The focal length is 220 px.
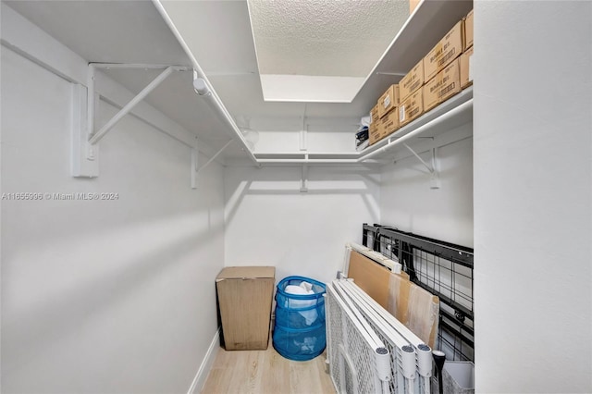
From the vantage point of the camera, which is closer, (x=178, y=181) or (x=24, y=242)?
(x=24, y=242)

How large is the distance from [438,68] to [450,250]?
31.6 inches

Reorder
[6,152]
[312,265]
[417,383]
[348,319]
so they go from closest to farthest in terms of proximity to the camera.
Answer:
[6,152]
[417,383]
[348,319]
[312,265]

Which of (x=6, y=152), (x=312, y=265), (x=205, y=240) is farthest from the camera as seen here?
(x=312, y=265)

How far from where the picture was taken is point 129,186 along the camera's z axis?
2.91ft

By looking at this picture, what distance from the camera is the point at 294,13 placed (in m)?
1.29

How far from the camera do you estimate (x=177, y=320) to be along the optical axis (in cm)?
123

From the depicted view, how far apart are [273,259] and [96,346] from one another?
1535 millimetres

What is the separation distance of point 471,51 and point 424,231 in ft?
3.47

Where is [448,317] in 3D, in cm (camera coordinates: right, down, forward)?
(77, 61, 111)

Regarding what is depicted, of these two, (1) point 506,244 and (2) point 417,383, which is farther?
(2) point 417,383

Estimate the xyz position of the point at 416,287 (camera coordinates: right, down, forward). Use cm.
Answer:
(63, 47, 114)

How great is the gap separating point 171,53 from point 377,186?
2.01 meters

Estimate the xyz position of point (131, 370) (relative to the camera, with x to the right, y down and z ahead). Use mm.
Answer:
(-651, 688, 867)

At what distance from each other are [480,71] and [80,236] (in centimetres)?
125

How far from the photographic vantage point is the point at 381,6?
1.28m

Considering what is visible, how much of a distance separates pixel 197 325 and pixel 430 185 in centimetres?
181

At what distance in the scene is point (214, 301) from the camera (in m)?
1.87

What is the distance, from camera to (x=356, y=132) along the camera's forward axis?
2012 millimetres

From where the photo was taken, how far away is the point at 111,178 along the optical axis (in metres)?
0.80

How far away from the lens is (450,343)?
44.8 inches

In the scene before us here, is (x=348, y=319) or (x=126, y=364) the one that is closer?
(x=126, y=364)

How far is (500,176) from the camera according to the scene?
1.71 feet
